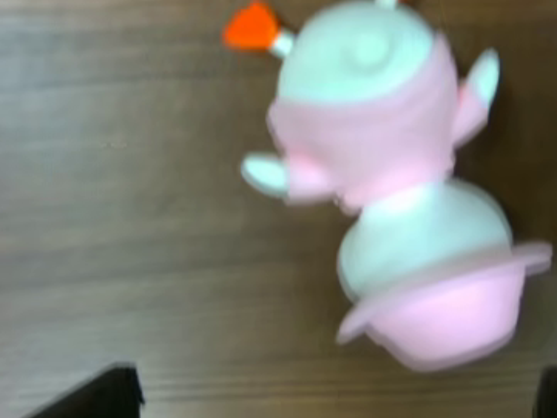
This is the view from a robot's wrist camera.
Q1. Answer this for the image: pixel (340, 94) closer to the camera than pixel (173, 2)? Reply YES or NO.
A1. YES

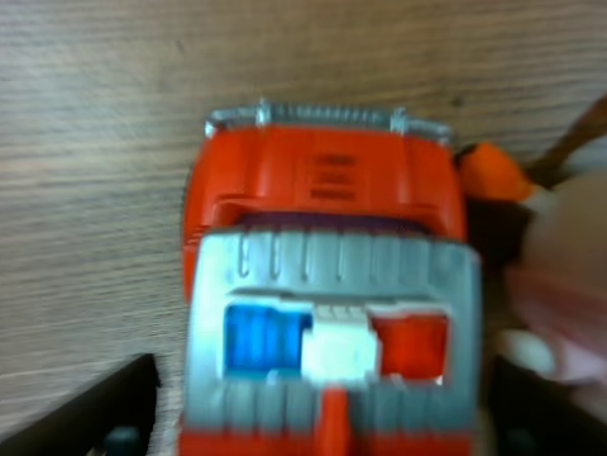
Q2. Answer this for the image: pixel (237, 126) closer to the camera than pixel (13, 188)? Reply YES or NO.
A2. YES

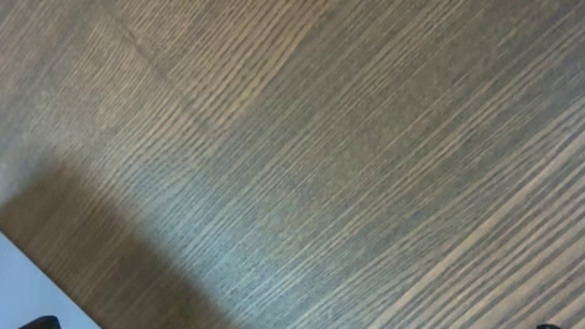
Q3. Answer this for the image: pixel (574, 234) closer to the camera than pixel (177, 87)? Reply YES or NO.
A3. YES

